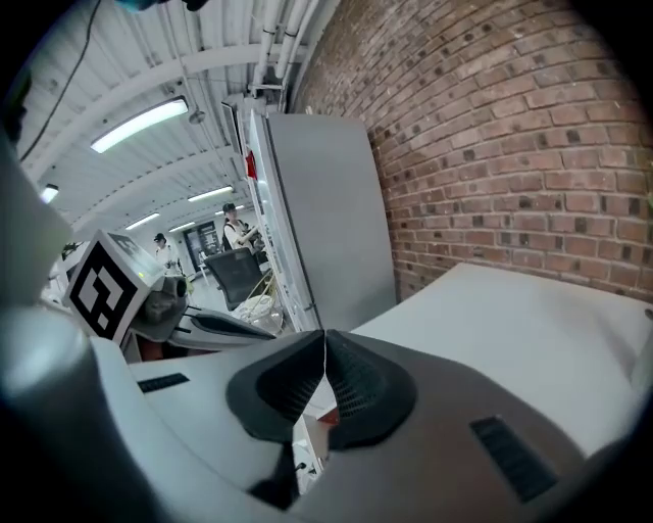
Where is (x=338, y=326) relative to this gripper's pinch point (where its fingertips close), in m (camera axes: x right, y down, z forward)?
(0.085, 0.284, 0.621)

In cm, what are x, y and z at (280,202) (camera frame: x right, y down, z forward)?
(-15.9, -21.0, 55.1)

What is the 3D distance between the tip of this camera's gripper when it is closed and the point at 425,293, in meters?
0.464

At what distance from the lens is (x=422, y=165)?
0.542 metres

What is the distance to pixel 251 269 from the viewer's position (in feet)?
4.742

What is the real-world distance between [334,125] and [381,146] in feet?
0.923

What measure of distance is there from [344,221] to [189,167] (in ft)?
12.230

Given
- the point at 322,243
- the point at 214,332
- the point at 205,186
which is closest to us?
the point at 214,332

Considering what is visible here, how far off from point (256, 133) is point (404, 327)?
2.641 ft

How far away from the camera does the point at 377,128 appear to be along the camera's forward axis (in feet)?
2.176

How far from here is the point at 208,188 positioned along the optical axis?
3605 mm

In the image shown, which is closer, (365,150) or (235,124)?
(365,150)

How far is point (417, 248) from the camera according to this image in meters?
0.719

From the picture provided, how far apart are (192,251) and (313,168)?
4666 millimetres

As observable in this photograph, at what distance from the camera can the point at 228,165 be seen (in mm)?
3131

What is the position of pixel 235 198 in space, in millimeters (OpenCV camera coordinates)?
(-2496, -1712, 3923)

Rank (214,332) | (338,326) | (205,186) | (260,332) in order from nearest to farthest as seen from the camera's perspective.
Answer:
1. (214,332)
2. (260,332)
3. (338,326)
4. (205,186)

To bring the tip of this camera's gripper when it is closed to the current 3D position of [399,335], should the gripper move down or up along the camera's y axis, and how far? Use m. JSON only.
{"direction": "down", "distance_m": 0.125}

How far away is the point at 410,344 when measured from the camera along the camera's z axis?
280 millimetres

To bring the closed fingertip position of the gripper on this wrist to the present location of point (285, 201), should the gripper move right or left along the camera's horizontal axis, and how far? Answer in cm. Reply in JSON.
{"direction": "left", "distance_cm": 13.6}

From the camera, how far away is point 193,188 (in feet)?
11.161

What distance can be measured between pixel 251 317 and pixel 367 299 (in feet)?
2.885

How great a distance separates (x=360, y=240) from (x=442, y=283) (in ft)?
1.296

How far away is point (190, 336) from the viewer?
9.3 centimetres

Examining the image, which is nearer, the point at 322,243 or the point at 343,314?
the point at 322,243

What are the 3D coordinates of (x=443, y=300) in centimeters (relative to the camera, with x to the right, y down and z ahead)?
(34.4, 12.1, 36.7)

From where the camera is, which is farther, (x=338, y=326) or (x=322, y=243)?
(x=338, y=326)
